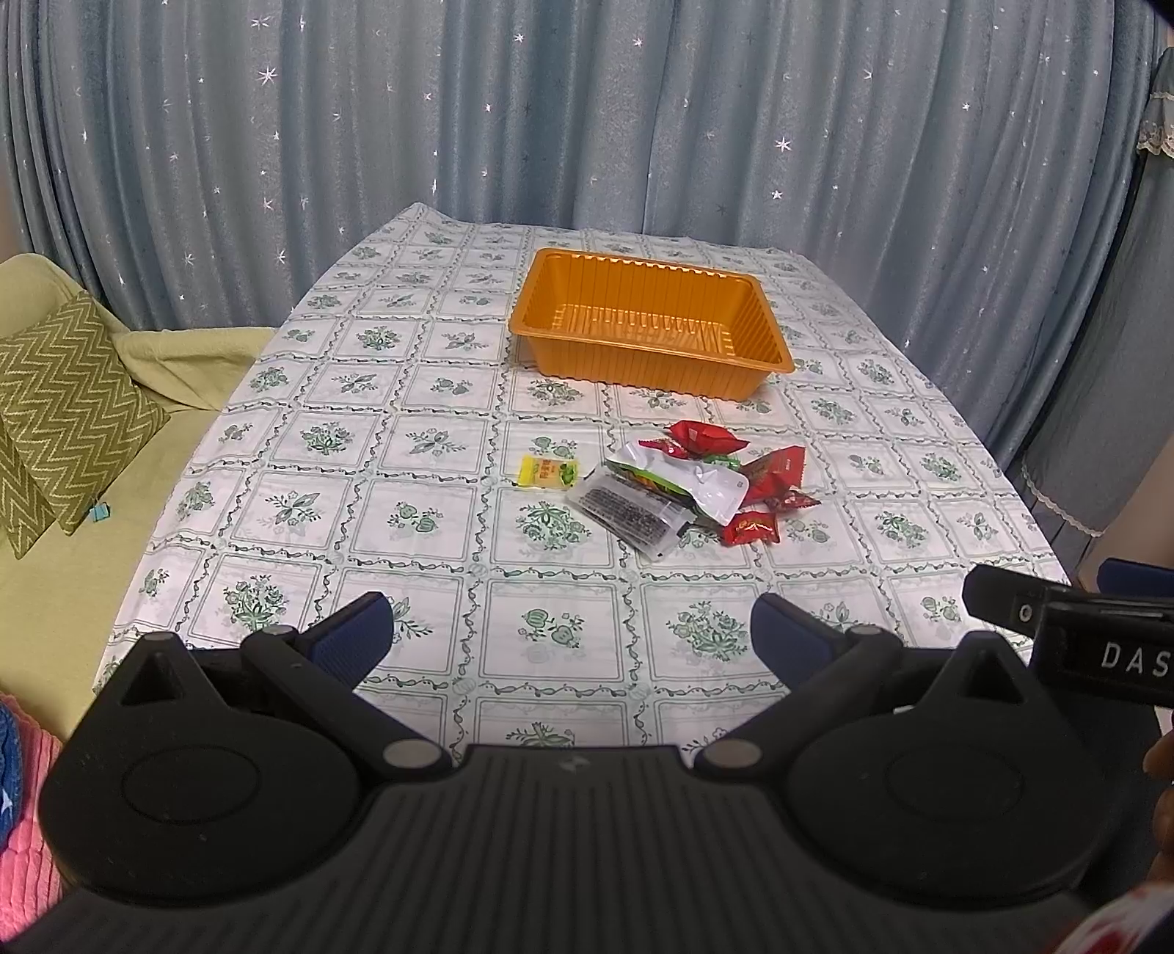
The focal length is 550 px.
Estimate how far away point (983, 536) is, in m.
0.408
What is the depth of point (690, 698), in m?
0.299
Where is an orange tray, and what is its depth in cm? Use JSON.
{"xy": [642, 323], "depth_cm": 64.2}
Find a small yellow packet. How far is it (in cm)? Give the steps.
Location: (540, 472)
Edges: (520, 469), (577, 475)
Size in pixels = √((577 - 520)² + (475 - 469)²) = 57 px
Real size ≈ 4.6 cm
Depth = focal length × real size / size in pixels = 550 × 4.6 / 57 = 44.4 cm
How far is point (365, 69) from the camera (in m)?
0.728
